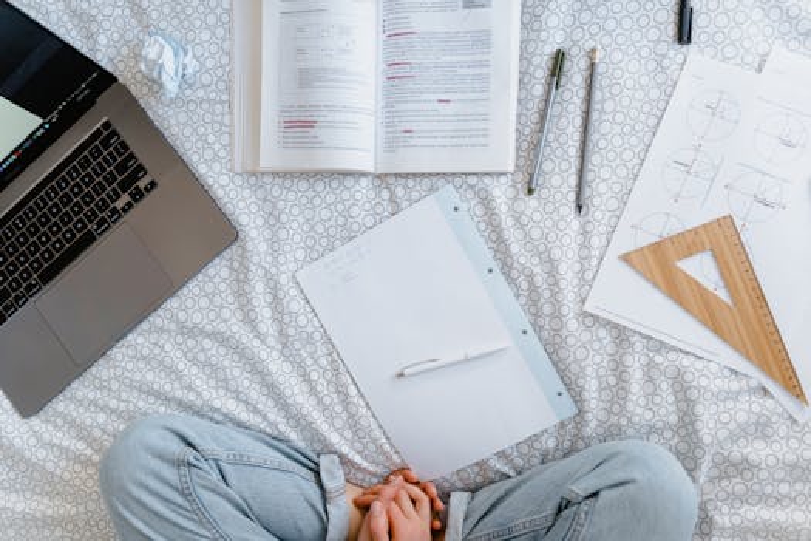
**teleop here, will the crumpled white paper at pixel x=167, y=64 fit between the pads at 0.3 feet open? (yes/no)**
yes

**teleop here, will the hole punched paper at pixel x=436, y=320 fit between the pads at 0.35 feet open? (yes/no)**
no

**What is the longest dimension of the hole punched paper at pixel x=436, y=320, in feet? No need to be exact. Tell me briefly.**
around 1 foot

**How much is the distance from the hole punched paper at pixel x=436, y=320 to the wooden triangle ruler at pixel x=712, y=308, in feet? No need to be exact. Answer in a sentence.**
It comes to 1 foot.

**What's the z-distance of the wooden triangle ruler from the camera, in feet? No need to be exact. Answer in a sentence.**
That's 4 feet.

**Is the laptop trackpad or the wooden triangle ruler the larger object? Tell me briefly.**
The wooden triangle ruler, at its longest.

